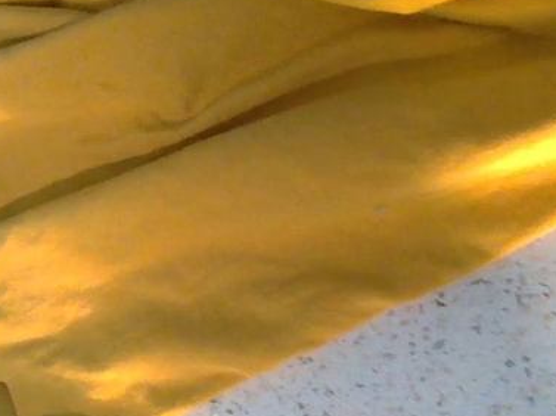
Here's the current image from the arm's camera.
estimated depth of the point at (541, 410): 163 mm.
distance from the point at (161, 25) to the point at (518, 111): 118 mm.
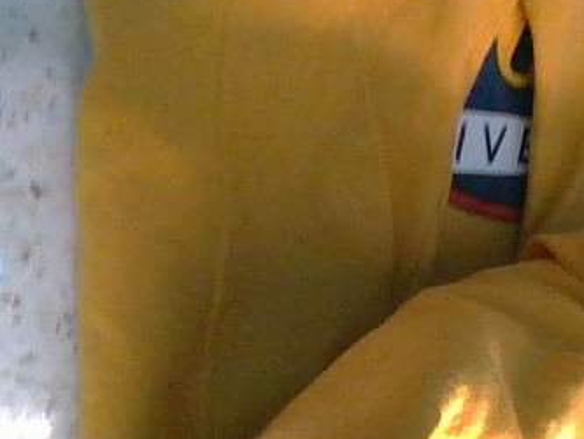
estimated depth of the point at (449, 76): 180 mm.
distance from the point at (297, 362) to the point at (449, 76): 86 mm.
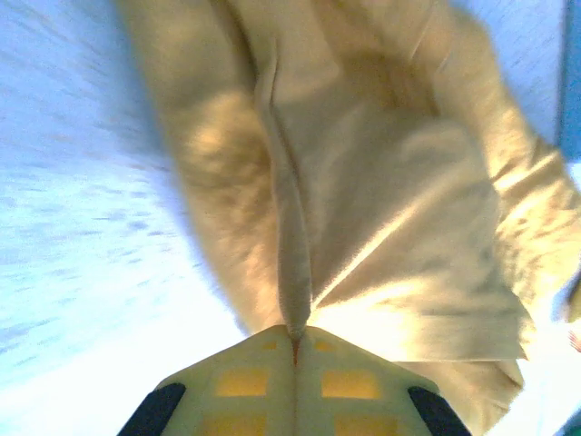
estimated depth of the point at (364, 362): 71 mm.
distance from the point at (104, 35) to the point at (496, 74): 199 mm.
